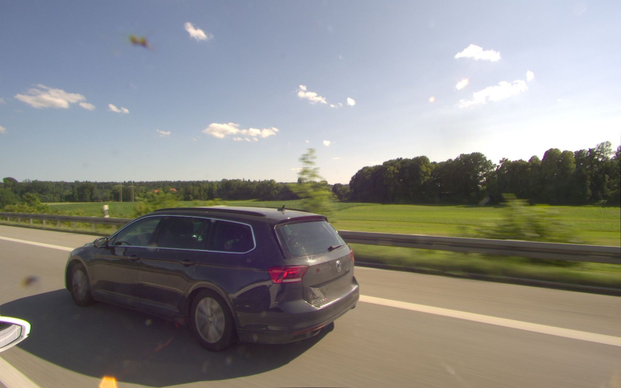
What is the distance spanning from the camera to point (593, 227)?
262ft

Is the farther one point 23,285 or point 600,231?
point 600,231

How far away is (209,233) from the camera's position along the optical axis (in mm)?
3502

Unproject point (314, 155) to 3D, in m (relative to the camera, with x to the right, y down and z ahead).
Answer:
(0.15, -1.87, 13.86)

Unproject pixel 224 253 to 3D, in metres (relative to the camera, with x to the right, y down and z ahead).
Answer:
(-0.92, 0.55, 3.40)

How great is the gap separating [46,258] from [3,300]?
4.25 metres

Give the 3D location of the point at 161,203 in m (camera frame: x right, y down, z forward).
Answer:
(-9.25, 0.20, 19.61)

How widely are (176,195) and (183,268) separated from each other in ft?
58.9

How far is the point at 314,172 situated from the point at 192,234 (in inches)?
416

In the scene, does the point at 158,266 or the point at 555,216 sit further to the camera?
the point at 555,216

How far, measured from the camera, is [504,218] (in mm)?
9405

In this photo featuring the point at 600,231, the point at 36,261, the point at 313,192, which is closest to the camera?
the point at 36,261

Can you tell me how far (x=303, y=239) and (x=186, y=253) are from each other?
4.93 feet

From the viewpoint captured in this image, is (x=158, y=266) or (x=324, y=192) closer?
(x=158, y=266)

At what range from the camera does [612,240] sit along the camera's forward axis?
5676 cm

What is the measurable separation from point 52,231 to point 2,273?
412 inches

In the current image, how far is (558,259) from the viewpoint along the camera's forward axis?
19.5 feet

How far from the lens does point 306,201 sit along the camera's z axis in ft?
45.4

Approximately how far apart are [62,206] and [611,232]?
10069 centimetres

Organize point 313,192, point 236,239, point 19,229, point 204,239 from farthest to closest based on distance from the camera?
1. point 19,229
2. point 313,192
3. point 204,239
4. point 236,239

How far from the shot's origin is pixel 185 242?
3.61 m

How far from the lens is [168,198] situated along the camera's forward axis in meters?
19.9

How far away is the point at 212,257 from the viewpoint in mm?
3338
